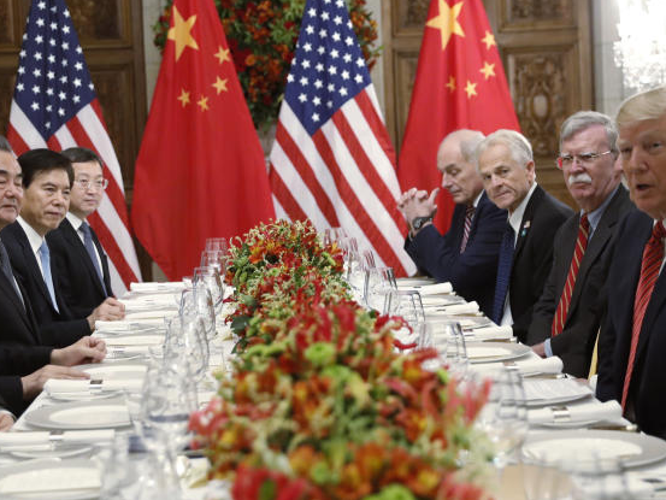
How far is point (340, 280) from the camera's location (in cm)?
380

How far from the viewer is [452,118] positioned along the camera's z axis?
7.30m

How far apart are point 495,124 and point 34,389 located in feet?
13.8

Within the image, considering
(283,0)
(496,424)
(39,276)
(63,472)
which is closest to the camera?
(496,424)

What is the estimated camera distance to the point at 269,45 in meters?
7.54

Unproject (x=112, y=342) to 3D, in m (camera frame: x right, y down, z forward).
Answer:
(-0.81, 0.34, 4.18)

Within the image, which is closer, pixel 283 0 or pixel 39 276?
pixel 39 276

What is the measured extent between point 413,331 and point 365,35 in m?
5.07

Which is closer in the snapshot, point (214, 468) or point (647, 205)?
point (214, 468)

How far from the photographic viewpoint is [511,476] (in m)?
2.18

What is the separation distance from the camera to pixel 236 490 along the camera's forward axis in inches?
51.8

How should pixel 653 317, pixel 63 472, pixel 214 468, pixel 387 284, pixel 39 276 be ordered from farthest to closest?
1. pixel 39 276
2. pixel 387 284
3. pixel 653 317
4. pixel 63 472
5. pixel 214 468

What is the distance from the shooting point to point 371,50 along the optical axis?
7960 mm

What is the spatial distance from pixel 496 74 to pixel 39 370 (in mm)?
4307

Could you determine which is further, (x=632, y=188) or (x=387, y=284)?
(x=387, y=284)

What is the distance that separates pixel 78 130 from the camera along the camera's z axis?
733cm

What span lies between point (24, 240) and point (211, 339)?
6.42ft

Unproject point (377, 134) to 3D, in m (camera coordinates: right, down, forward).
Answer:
(0.28, -0.72, 7.12)

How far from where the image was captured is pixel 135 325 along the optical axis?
455 centimetres

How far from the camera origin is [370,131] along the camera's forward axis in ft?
23.3

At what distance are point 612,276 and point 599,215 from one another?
0.82 m

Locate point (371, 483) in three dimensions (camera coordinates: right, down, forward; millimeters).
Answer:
(47, 287, 1399)

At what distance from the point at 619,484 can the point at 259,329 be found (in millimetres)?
1269
